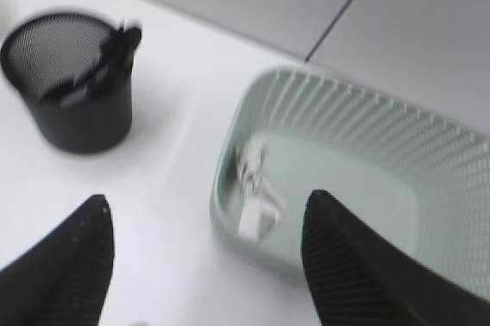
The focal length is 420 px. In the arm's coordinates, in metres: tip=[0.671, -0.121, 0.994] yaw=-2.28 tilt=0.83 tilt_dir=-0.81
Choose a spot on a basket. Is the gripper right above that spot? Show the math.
Basket: pixel (352, 120)
Going straight down, the gripper lands at: (175, 282)
Gap right in the picture: about 0.144 m
Gap up in the picture: about 0.126 m
Picture right, in the arm's axes = (cos(yaw), sin(yaw)) = (cos(-2.28), sin(-2.28)) = (-0.651, -0.759)
Picture up, in the arm's axes = (-sin(yaw), cos(yaw)) = (0.759, -0.651)
Move = gap right * picture right + gap up * picture up = 0.144 * (-0.651, -0.759) + 0.126 * (0.759, -0.651) = (0.002, -0.191) m
Goal = tip + move = (0.671, -0.121) + (0.002, -0.191) = (0.673, -0.312) m
Length of the move = sqrt(0.002^2 + (-0.191)^2) = 0.191 m
Lined up (within 0.02 m)? 0.191 >= 0.02, so no
